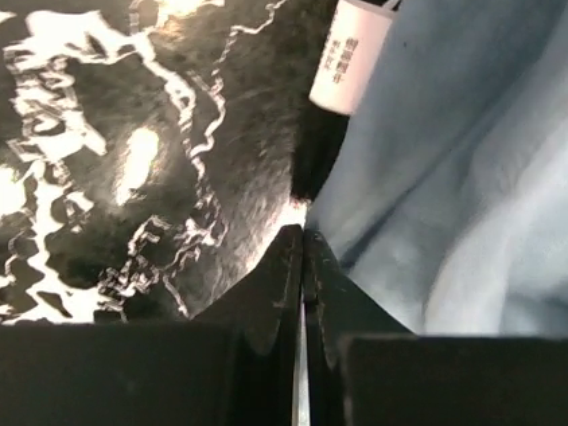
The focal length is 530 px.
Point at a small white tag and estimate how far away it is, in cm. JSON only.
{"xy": [358, 28], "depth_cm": 11.6}
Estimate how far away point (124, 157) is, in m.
0.15
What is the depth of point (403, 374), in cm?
3.3
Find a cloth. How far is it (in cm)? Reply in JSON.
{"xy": [535, 178], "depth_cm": 12.7}
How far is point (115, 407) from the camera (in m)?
0.03
